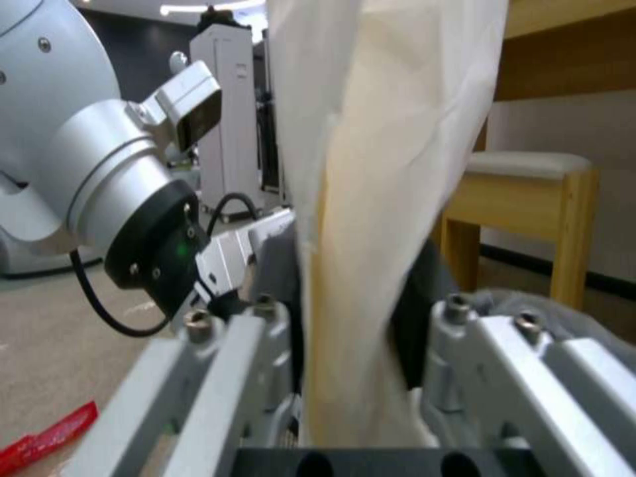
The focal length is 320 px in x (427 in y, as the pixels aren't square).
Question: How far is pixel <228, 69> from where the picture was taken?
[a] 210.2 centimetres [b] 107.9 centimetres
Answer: [a]

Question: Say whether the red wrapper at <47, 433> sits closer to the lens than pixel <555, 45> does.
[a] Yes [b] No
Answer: [a]

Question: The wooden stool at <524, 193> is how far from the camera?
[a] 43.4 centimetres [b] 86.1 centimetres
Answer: [b]

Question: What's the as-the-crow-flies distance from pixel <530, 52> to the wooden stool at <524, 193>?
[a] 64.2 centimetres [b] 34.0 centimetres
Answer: [a]

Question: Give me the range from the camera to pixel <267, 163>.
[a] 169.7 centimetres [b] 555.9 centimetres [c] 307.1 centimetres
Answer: [c]

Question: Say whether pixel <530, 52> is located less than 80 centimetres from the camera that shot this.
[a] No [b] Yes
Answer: [a]

